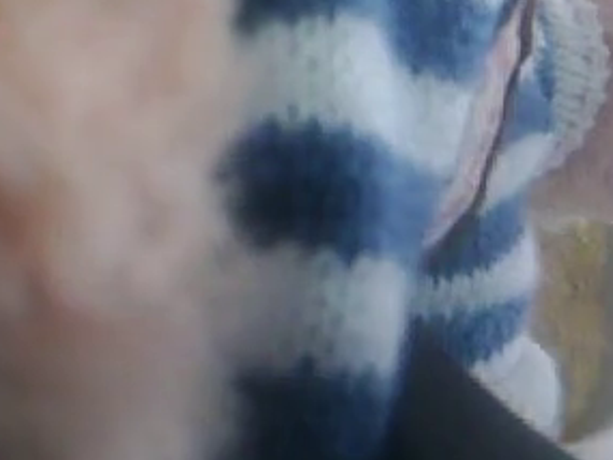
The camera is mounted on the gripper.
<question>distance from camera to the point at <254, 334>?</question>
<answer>8.5 cm</answer>
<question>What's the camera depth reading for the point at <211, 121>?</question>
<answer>8.4 cm</answer>
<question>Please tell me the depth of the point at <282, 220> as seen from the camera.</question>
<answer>8.5 cm</answer>
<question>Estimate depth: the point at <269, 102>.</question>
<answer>8.6 cm</answer>
